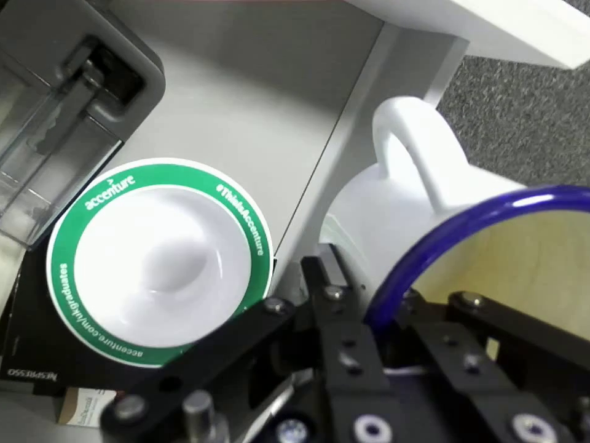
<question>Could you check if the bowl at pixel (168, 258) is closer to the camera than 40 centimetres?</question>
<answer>yes</answer>
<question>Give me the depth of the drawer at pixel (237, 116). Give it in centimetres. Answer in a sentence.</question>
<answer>The drawer at pixel (237, 116) sits about 32.6 centimetres away.</answer>
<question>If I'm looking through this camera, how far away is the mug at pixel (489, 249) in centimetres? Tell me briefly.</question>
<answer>Somewhere near 18.3 centimetres.</answer>
